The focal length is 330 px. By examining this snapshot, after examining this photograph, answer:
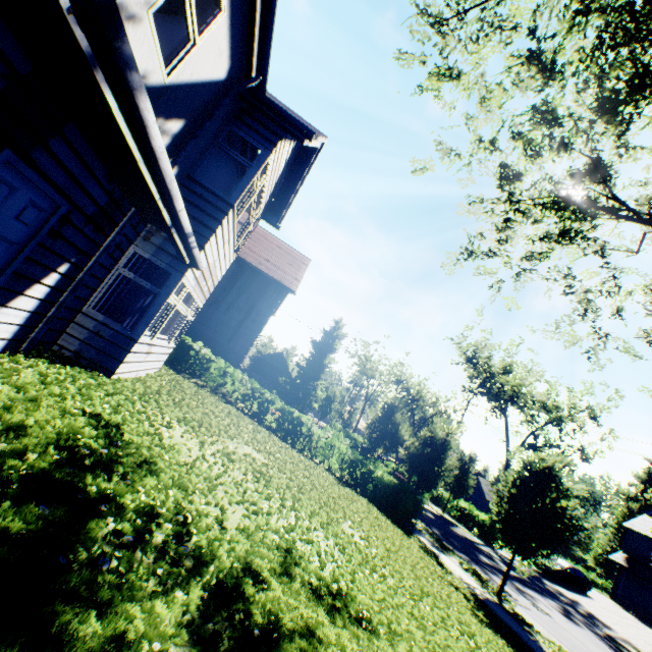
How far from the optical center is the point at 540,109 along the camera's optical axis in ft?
34.7

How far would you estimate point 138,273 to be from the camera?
6926mm

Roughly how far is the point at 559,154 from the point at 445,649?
13990mm

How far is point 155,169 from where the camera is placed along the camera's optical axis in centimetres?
304

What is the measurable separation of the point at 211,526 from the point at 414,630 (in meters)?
3.65

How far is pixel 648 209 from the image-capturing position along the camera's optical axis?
12211mm

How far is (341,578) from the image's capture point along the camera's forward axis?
4852 millimetres

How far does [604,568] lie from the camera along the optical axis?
55.5 m

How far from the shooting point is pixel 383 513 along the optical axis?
14.9 metres

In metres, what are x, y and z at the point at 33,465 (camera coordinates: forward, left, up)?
(2.72, 2.44, -1.16)

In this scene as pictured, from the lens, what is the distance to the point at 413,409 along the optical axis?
49031 millimetres

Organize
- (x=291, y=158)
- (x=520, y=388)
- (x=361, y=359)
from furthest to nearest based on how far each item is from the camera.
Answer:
(x=361, y=359)
(x=520, y=388)
(x=291, y=158)

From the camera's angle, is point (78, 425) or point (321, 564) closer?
point (78, 425)

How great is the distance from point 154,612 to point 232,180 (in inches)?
478

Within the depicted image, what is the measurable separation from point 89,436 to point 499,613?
1433cm

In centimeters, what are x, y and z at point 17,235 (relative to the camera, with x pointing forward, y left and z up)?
(392, 371, 109)

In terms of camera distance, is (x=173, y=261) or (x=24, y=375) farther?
(x=173, y=261)

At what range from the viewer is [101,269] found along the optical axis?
19.8ft

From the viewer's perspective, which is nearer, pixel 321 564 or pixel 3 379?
pixel 3 379

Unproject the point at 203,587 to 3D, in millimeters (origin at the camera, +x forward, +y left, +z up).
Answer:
(2871, 1081, -2301)

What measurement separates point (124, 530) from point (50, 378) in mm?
2857

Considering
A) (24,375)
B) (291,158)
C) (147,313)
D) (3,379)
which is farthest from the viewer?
(291,158)

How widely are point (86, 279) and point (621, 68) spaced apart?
13249mm
